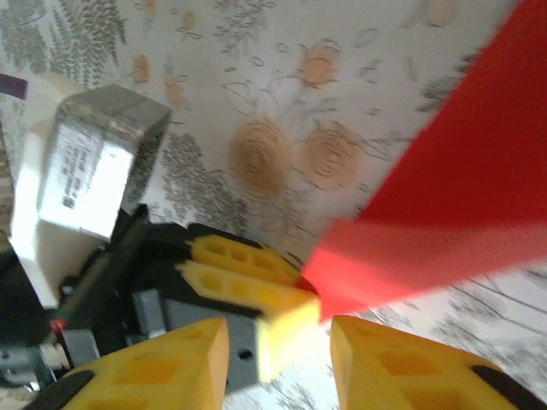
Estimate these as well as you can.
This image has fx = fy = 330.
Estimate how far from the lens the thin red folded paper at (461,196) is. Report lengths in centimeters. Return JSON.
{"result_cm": 11.2}

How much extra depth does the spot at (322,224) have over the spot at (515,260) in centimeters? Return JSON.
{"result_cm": 4.6}

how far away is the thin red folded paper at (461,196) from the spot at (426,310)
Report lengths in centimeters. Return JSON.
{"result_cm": 4.8}

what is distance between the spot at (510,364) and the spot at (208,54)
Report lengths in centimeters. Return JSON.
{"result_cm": 19.1}

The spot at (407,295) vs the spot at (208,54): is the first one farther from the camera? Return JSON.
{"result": false}

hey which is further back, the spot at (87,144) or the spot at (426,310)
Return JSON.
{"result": "spot at (426,310)"}

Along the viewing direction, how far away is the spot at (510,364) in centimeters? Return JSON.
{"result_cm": 11.4}

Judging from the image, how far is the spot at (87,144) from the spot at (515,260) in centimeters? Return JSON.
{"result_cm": 13.9}

